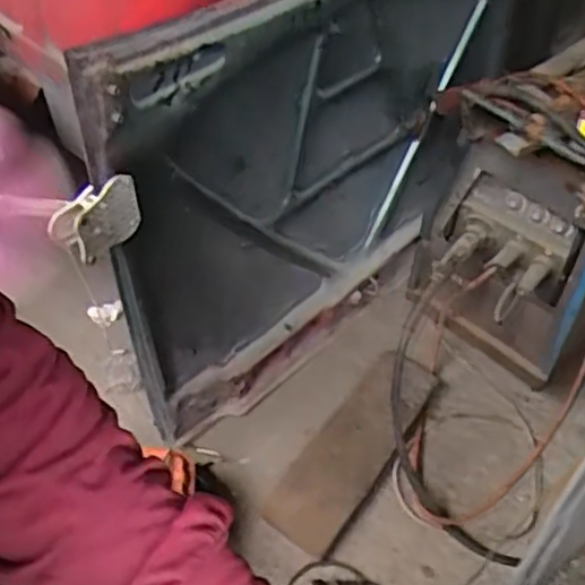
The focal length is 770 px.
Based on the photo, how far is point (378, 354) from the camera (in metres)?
1.728

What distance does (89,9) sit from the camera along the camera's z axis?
1.309m

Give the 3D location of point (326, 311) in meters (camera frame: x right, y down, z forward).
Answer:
(0.078, 0.044, 1.780)

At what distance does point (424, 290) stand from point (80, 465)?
1404mm

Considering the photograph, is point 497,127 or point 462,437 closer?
point 497,127

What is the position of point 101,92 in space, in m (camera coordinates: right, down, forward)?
(-0.260, -0.272, 1.040)

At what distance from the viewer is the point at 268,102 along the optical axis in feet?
4.428

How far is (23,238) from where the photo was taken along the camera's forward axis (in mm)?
1157

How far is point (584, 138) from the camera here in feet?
4.260

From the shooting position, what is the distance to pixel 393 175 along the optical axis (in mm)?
1743

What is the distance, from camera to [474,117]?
4.439ft

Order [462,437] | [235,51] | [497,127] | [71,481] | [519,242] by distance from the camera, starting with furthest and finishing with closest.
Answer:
[462,437] → [519,242] → [497,127] → [235,51] → [71,481]

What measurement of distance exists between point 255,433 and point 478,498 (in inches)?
18.98

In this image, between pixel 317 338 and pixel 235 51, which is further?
pixel 317 338

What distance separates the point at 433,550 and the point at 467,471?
202mm

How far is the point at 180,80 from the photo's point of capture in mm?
1145

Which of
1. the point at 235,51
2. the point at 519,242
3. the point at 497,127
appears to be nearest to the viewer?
the point at 235,51

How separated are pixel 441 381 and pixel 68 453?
142.9 centimetres

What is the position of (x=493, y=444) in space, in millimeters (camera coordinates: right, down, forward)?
(438, 329, 1701)

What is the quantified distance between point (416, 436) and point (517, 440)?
0.724ft

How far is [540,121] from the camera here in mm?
1238

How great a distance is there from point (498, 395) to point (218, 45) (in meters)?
1.051

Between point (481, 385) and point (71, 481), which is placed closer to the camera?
point (71, 481)
